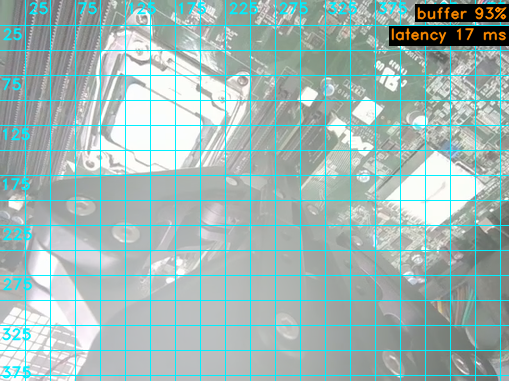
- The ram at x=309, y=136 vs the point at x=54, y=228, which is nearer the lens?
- the point at x=54, y=228
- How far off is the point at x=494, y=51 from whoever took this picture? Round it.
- 6 in
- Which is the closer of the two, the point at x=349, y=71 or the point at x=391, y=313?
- the point at x=391, y=313
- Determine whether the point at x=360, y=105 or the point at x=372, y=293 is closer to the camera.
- the point at x=372, y=293
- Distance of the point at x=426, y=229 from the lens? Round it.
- 9 in
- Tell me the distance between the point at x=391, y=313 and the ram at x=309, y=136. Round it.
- 4 in
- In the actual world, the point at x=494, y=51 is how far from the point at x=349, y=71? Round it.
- 3 in
